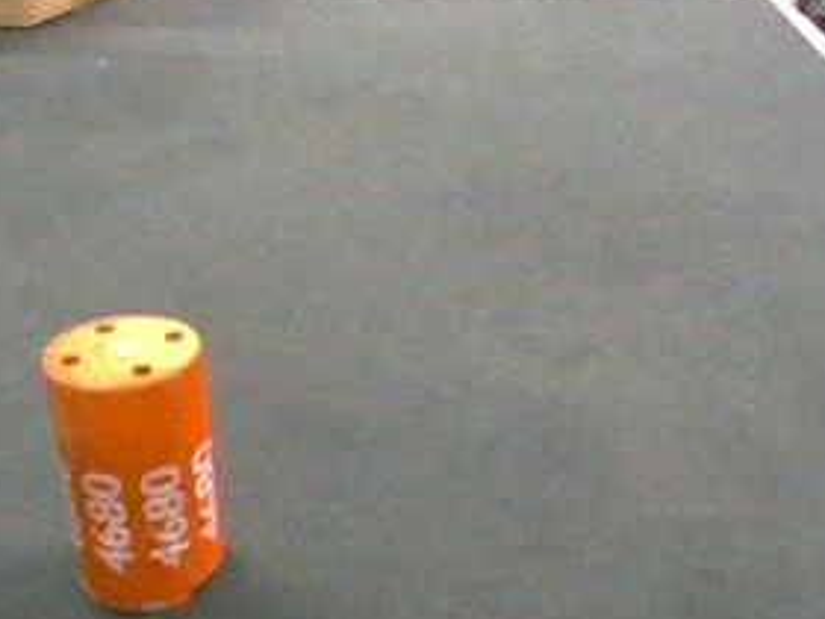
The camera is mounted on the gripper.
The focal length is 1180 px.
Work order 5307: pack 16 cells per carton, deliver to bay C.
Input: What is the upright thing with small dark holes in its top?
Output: It looks like an orange cylindrical battery cell, or a model of one, with 4680 printed on its side.
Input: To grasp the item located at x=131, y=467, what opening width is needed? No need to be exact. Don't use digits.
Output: forty-three millimetres
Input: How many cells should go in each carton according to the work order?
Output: The work order says to pack 16 cells per carton.
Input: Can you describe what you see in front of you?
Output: An orange cylinder printed with 4680 in white stands at the lower left of a mostly empty dark grey surface, with part of a tan item at the top left edge.
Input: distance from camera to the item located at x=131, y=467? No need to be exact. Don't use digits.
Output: three hundred thirty-eight millimetres
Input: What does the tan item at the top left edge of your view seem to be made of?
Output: Possibly cardboard or paper
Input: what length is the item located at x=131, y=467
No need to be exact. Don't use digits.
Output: ninety millimetres
